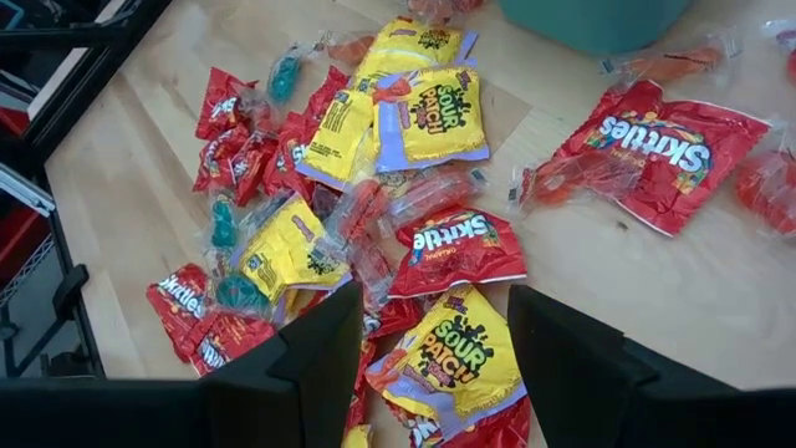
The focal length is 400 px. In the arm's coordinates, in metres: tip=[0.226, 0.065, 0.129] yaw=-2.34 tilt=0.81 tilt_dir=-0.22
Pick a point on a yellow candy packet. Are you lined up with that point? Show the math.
Yellow candy packet: pixel (445, 375)
Spot straight below the gripper: (537, 326)
Gap right in the picture ≈ -0.044 m
Gap up in the picture ≈ -0.025 m
Picture right, in the arm's axes = (cos(yaw), sin(yaw)) = (cos(-2.34), sin(-2.34)) = (-0.696, -0.718)
Picture up, in the arm's axes = (-sin(yaw), cos(yaw)) = (0.718, -0.696)
Move = gap right × picture right + gap up × picture up = -0.044 × (-0.696, -0.718) + (-0.025) × (0.718, -0.696) = (0.013, 0.049) m
Goal = tip + move = (0.226, 0.065) + (0.013, 0.049) = (0.239, 0.114) m
Distance to move = √(0.013² + 0.049²) = 0.051 m
Lined up (within 0.02 m)? 0.051 ≥ 0.02, so no
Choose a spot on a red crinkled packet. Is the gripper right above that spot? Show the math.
Red crinkled packet: pixel (694, 137)
Spot straight below the gripper: (537, 326)
Gap right in the picture ≈ 0.091 m
Gap up in the picture ≈ 0.092 m
Picture right, in the arm's axes = (cos(yaw), sin(yaw)) = (cos(-2.34), sin(-2.34)) = (-0.696, -0.718)
Picture up, in the arm's axes = (-sin(yaw), cos(yaw)) = (0.718, -0.696)
Move = gap right × picture right + gap up × picture up = 0.091 × (-0.696, -0.718) + 0.092 × (0.718, -0.696) = (0.003, -0.129) m
Goal = tip + move = (0.226, 0.065) + (0.003, -0.129) = (0.229, -0.064) m
Distance to move = √(0.003² + (-0.129)²) = 0.129 m
Lined up (within 0.02 m)? 0.129 ≥ 0.02, so no
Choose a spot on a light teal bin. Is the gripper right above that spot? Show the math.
Light teal bin: pixel (603, 26)
Spot straight below the gripper: (537, 326)
Gap right in the picture ≈ 0.059 m
Gap up in the picture ≈ 0.168 m
Picture right, in the arm's axes = (cos(yaw), sin(yaw)) = (cos(-2.34), sin(-2.34)) = (-0.696, -0.718)
Picture up, in the arm's axes = (-sin(yaw), cos(yaw)) = (0.718, -0.696)
Move = gap right × picture right + gap up × picture up = 0.059 × (-0.696, -0.718) + 0.168 × (0.718, -0.696) = (0.080, -0.159) m
Goal = tip + move = (0.226, 0.065) + (0.080, -0.159) = (0.306, -0.094) m
Distance to move = √(0.080² + (-0.159)²) = 0.178 m
Lined up (within 0.02 m)? 0.178 ≥ 0.02, so no
